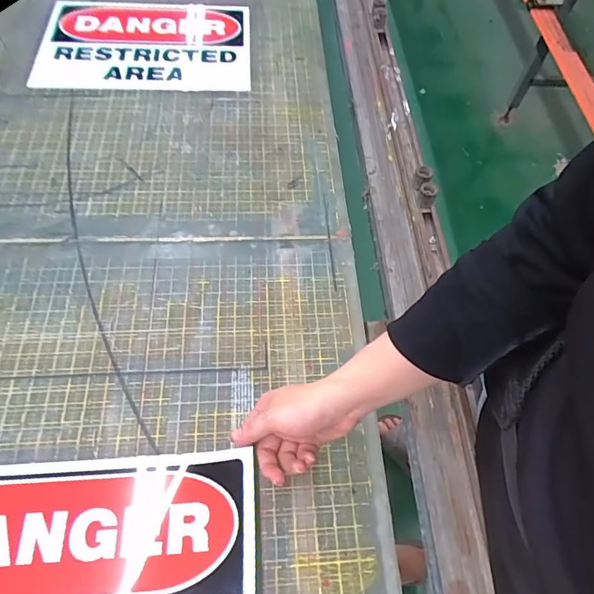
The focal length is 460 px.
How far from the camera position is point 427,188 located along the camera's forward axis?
2.028 ft

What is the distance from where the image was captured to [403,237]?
0.64 m

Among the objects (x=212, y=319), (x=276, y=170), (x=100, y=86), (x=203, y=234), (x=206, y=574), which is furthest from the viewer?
(x=100, y=86)

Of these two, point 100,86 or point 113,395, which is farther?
point 100,86

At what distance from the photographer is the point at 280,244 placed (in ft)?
2.04

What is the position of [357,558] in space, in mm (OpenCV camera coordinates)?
(59, 253, 436)

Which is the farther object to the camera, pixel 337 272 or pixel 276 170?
pixel 276 170

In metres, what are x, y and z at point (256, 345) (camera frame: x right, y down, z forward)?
(-0.048, 0.058, 0.545)

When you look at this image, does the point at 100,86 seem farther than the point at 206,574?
Yes

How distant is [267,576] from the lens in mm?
424

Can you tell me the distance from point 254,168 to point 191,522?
480 millimetres

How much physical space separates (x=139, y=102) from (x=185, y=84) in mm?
91

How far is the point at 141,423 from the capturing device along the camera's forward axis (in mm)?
492

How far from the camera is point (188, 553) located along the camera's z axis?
426mm

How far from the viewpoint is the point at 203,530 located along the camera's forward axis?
43.5 centimetres

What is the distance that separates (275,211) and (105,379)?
31.3cm

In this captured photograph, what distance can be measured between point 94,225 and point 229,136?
0.25 meters

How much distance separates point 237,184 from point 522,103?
171.3 cm

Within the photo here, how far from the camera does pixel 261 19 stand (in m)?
0.87

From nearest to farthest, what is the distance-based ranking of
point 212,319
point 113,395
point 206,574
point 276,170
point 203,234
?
point 206,574, point 113,395, point 212,319, point 203,234, point 276,170

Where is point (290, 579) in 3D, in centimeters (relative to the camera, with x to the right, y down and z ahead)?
(-0.6, 26.6, 42.5)

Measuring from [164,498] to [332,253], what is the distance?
35.5cm

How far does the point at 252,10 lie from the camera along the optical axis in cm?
87.5
